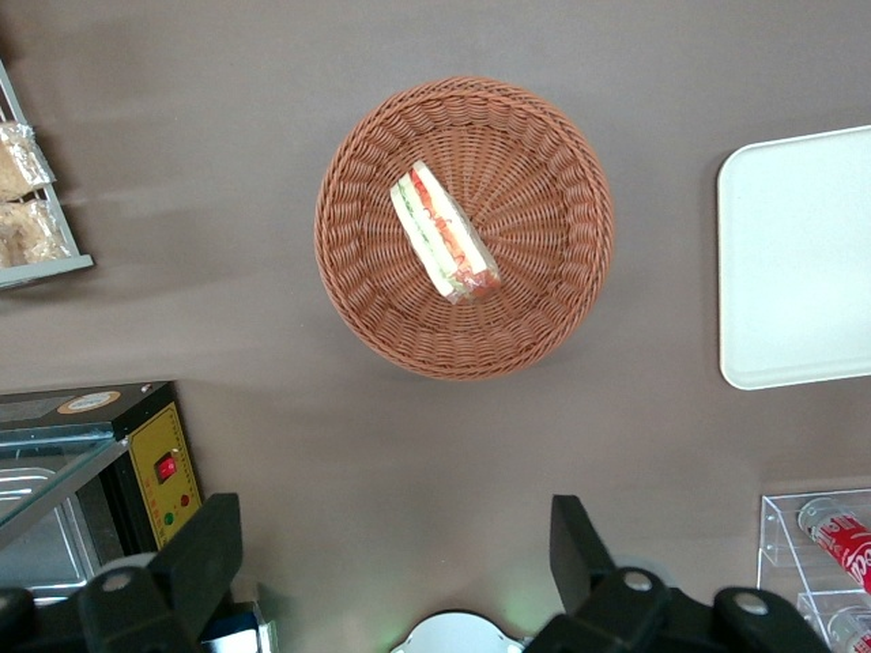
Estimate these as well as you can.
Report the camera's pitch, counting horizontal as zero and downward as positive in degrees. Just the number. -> 75
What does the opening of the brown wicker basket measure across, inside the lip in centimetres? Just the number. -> 27.3
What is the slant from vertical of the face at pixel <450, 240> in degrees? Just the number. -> 51
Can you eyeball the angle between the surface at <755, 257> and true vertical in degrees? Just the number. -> 90
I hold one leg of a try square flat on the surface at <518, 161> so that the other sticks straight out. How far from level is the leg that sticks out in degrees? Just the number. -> 83
